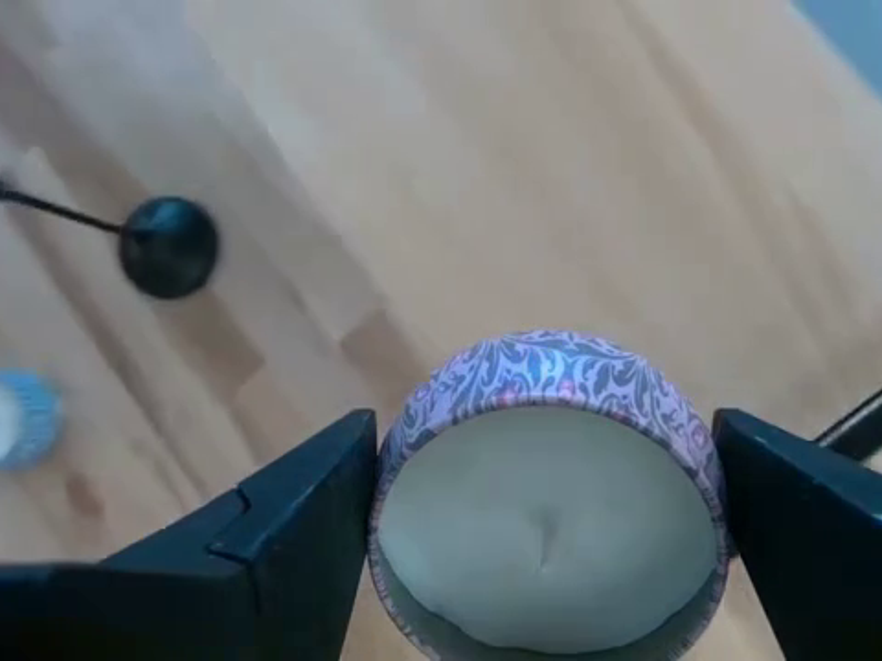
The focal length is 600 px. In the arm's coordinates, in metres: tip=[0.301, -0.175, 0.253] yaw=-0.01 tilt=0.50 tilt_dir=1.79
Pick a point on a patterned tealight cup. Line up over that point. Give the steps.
Patterned tealight cup: pixel (552, 538)
Going straight down, the gripper lands at: (557, 431)
Gap right in the picture: about -0.001 m
Gap up in the picture: about -0.017 m
Picture right, in the arm's axes = (cos(yaw), sin(yaw)) = (cos(-0.01), sin(-0.01)) = (1.000, -0.010)
Picture up, in the arm's axes = (-sin(yaw), cos(yaw)) = (0.010, 1.000)
Move = gap right * picture right + gap up * picture up = -0.001 * (1.000, -0.010) + (-0.017) * (0.010, 1.000) = (-0.001, -0.017) m
Goal = tip + move = (0.301, -0.175) + (-0.001, -0.017) = (0.300, -0.192) m
Length of the move = sqrt((-0.001)^2 + (-0.017)^2) = 0.017 m
Lined up to begin with (within 0.02 m)? 0.017 < 0.02, so yes
